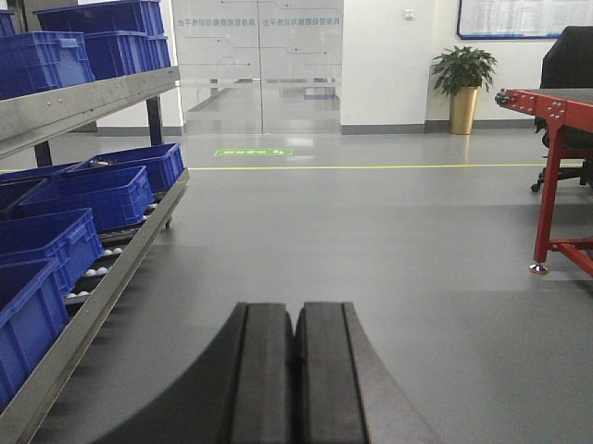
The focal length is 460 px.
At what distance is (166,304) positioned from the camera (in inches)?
73.58

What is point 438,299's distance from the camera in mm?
1879

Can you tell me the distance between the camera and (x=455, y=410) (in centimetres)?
132.9

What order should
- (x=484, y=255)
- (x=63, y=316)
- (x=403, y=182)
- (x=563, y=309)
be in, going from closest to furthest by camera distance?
(x=63, y=316)
(x=563, y=309)
(x=484, y=255)
(x=403, y=182)

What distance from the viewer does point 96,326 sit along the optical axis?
124.8 centimetres

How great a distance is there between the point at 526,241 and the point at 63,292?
2.164 meters

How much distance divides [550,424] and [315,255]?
121.1 centimetres

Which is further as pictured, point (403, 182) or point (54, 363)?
point (403, 182)

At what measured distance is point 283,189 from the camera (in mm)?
3306

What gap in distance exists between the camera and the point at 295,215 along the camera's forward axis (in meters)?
2.786

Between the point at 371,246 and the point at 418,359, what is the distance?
874 mm

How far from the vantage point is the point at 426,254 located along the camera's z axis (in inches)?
89.26

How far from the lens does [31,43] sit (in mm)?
1148

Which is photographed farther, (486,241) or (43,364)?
(486,241)

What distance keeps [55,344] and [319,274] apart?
1247 mm

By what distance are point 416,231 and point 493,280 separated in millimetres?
583

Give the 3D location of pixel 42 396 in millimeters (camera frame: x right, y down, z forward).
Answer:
(-514, 406, 958)

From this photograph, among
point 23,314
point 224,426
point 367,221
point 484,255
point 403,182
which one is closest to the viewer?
point 224,426

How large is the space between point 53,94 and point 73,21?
1.105 metres

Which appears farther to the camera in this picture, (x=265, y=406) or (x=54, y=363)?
(x=54, y=363)

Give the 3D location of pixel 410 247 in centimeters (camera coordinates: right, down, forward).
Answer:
(62.0, 23.4, 235.3)

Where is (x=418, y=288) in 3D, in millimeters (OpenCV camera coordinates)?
(552, 369, 1963)

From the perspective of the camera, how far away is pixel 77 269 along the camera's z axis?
138.2cm
